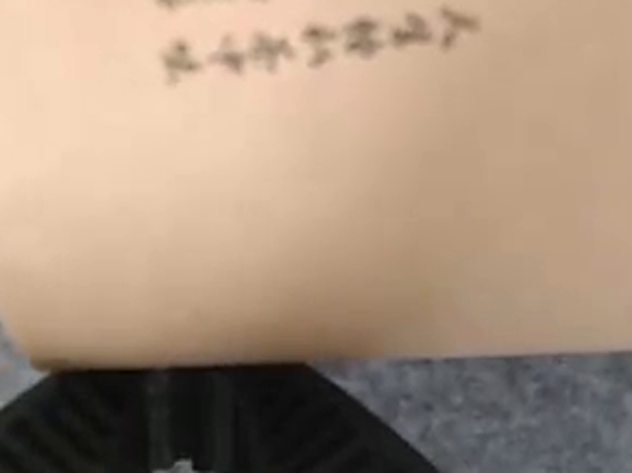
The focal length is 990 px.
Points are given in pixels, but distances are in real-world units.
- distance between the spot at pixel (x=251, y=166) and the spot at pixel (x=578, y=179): 2.6 cm
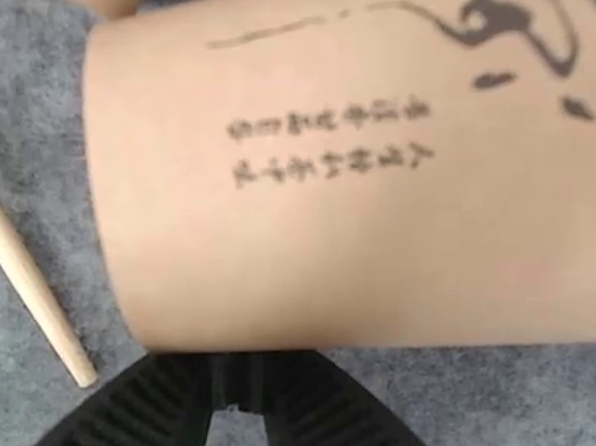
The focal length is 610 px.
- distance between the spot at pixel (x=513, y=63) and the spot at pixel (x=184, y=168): 4.1 cm
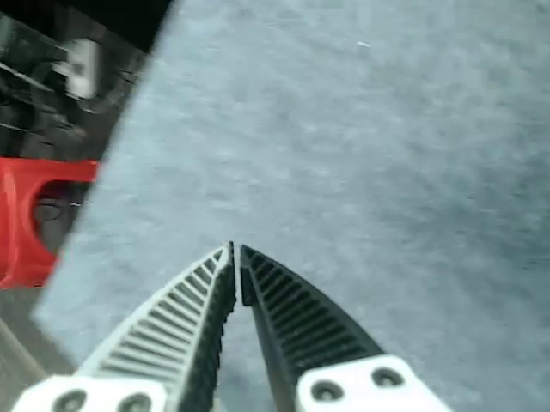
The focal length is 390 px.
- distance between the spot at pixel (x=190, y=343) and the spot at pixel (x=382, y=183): 14.6 cm
